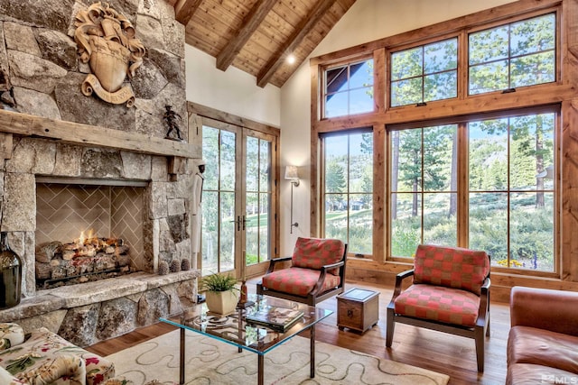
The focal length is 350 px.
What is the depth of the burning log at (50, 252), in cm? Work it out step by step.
Endpoints: (35, 248), (60, 248)
True span ~ 24.2 cm
Span in the image = 60 - 35 = 25 px
Depth = focal length * true span / span in the image = 350 * 24.2 / 25 = 338.8 cm
